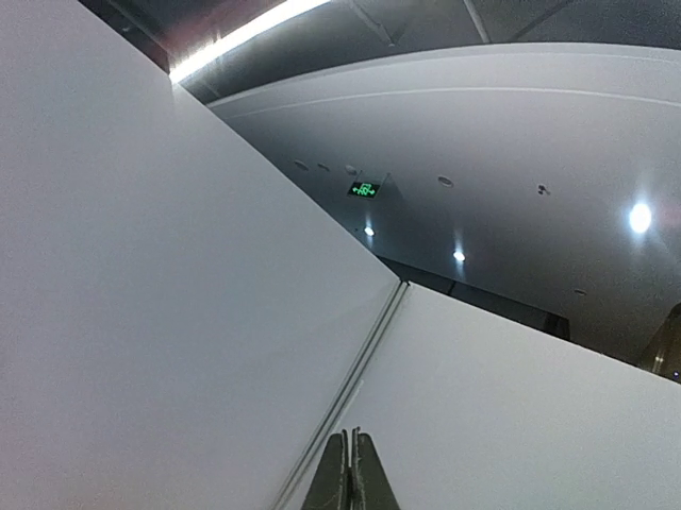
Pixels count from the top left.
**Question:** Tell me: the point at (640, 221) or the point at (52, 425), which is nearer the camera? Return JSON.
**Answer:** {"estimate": "point at (52, 425)"}

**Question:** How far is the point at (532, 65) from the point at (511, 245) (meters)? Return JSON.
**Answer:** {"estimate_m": 1.71}

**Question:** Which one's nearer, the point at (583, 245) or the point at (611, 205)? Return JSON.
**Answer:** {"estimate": "point at (611, 205)"}

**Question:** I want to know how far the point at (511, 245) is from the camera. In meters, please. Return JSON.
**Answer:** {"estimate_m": 2.74}

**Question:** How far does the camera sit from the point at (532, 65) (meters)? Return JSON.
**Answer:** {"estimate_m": 1.28}

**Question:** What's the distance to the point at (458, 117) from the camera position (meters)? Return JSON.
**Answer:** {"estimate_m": 1.88}

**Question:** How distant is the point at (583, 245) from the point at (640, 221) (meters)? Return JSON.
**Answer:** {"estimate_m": 0.55}

